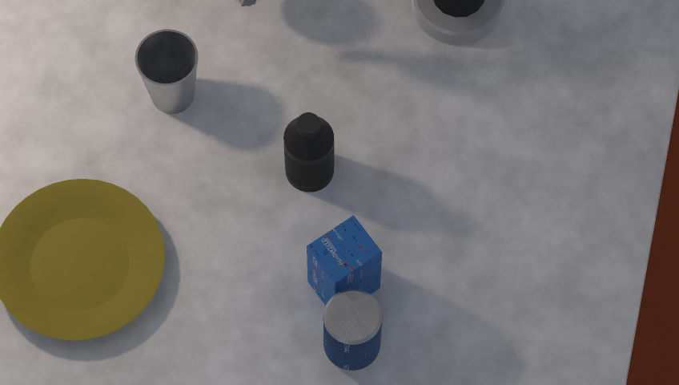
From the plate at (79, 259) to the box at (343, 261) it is 0.37 metres.
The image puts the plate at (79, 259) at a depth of 2.68 metres.
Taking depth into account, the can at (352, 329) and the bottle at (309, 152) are 0.25 metres apart.
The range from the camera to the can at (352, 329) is 2.53 metres.
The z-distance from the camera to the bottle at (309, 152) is 2.62 metres.
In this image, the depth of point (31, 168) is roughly 2.73 metres.
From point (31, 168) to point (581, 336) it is 0.77 metres.
